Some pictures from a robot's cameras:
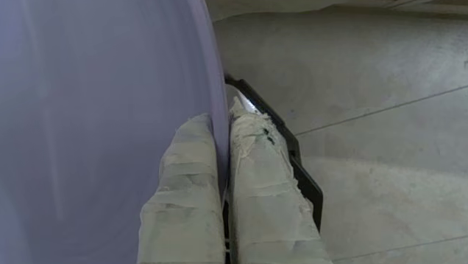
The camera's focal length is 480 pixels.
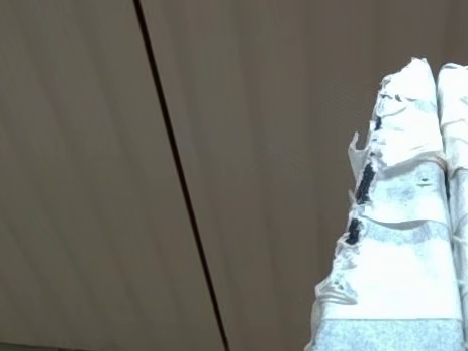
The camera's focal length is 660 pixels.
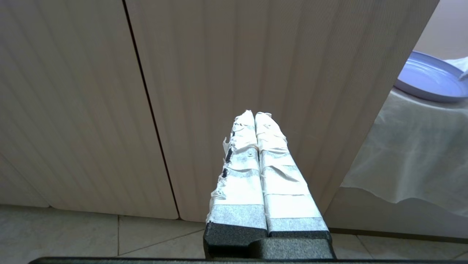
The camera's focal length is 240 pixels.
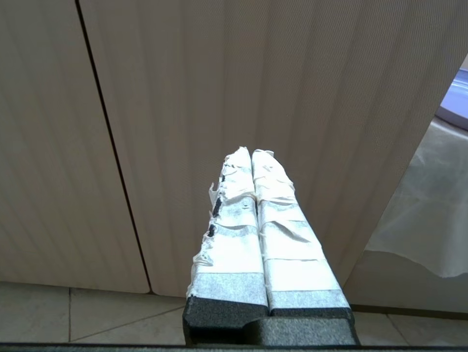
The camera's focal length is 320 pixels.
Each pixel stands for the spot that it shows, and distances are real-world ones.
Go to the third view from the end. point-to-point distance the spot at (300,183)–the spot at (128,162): 13.7 cm
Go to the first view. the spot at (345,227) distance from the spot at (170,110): 112.2 cm
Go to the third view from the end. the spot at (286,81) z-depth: 46.0 cm
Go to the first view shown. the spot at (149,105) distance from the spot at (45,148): 5.1 cm
